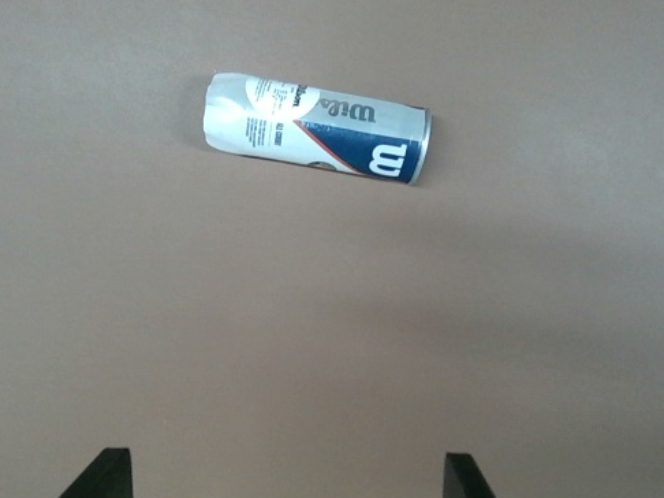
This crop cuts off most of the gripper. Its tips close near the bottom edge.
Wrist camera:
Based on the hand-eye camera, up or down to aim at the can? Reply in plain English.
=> Should be up.
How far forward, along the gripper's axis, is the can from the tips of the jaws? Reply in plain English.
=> The can is 0.34 metres ahead.
